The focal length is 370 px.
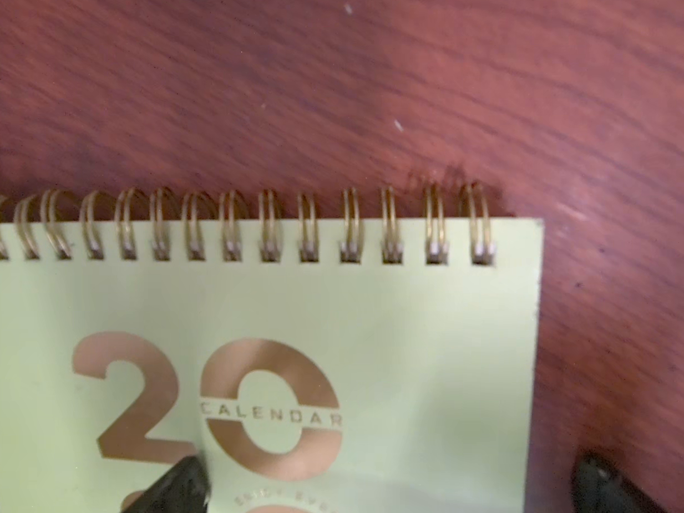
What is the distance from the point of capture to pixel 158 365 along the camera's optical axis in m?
0.095

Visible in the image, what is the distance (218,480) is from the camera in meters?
0.099

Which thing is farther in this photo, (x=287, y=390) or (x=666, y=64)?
(x=287, y=390)

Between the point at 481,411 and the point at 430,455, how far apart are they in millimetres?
16

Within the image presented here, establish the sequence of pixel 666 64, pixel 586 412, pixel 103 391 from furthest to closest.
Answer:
pixel 103 391, pixel 586 412, pixel 666 64

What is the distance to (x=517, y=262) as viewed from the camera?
6.8 cm

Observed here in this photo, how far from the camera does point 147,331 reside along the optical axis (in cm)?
9.3

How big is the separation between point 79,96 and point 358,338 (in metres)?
0.080

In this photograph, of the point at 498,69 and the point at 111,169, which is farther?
the point at 111,169

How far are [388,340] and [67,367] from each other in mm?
81

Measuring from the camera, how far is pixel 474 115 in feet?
0.231

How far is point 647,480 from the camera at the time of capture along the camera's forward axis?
3.14 inches

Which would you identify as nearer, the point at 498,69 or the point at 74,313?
the point at 498,69

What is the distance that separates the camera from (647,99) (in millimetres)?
62

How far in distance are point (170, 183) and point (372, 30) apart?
55mm

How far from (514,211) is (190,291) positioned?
0.072 metres

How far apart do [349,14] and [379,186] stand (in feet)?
0.100

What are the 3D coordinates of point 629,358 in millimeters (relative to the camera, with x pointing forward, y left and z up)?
(74, -64, -21)

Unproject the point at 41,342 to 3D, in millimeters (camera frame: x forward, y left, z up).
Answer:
(102, 72, -20)

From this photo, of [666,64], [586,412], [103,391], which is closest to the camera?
[666,64]

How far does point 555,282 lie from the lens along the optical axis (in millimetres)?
74

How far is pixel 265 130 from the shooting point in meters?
0.083

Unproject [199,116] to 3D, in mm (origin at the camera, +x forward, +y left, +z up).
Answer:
(86, 30, 28)
